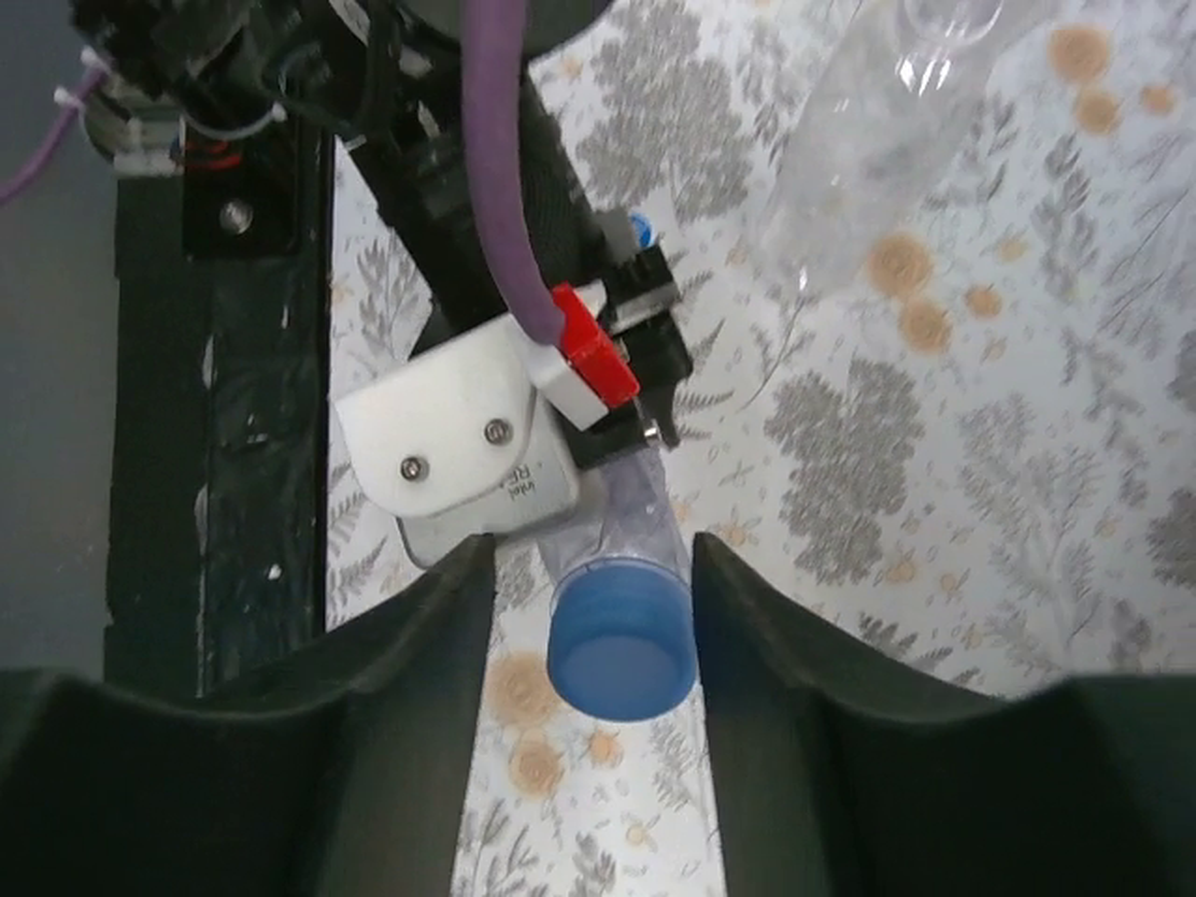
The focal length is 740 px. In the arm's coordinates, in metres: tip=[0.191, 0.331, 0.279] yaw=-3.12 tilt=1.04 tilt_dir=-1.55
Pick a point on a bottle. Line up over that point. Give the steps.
Bottle: at (890, 111)
Going straight down, the gripper lands at: (593, 553)
Error right in the image ≈ 0.110 m
Error up in the image ≈ 0.167 m
Image right, in the arm's axes = (cos(yaw), sin(yaw)) = (cos(-3.12), sin(-3.12)) = (-1.000, -0.022)
Image up, in the arm's axes = (-sin(yaw), cos(yaw)) = (0.022, -1.000)
Move = error right * image right + error up * image up = 0.110 * (-1.000, -0.022) + 0.167 * (0.022, -1.000) = (-0.106, -0.169) m
New position = tip + move = (0.191, 0.331) + (-0.106, -0.169) = (0.085, 0.162) m
Distance to move = sqrt((-0.106)^2 + (-0.169)^2) = 0.199 m
Lined up before moving (within 0.02 m)? 0.199 >= 0.02, so no
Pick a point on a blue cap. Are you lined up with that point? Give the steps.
Blue cap: at (621, 636)
Going straight down, the gripper lands at: (593, 553)
Error right in the image ≈ 0.006 m
Error up in the image ≈ -0.017 m
Image right, in the arm's axes = (cos(yaw), sin(yaw)) = (cos(-3.12), sin(-3.12)) = (-1.000, -0.022)
Image up, in the arm's axes = (-sin(yaw), cos(yaw)) = (0.022, -1.000)
Move = error right * image right + error up * image up = 0.006 * (-1.000, -0.022) + (-0.017) * (0.022, -1.000) = (-0.006, 0.017) m
New position = tip + move = (0.191, 0.331) + (-0.006, 0.017) = (0.185, 0.348) m
Distance to move = sqrt((-0.006)^2 + 0.017^2) = 0.018 m
Lined up (within 0.02 m)? 0.018 < 0.02, so yes
